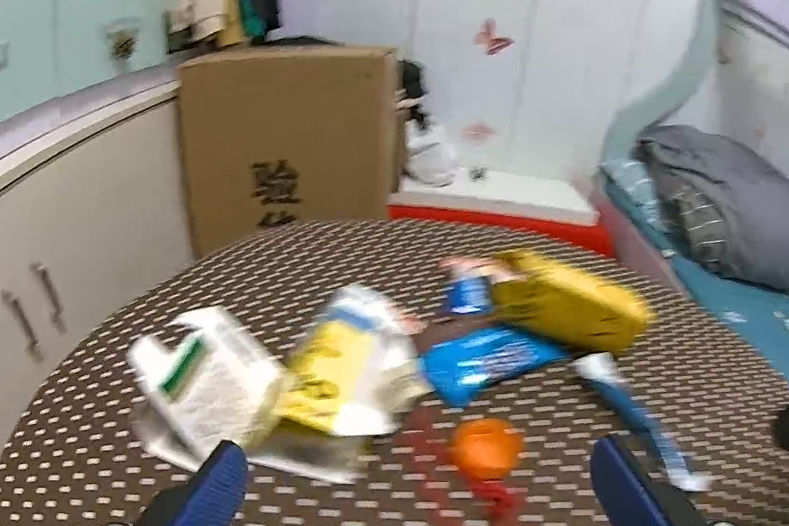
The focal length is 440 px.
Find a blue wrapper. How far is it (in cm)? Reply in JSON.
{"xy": [488, 362], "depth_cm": 24.2}
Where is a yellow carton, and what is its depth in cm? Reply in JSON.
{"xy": [570, 302], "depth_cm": 24.0}
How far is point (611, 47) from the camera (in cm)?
122.9
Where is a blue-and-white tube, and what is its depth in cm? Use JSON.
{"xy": [641, 415], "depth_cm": 22.2}
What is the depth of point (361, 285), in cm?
32.0
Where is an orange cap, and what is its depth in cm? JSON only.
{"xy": [485, 451], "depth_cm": 20.2}
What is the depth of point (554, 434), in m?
0.225
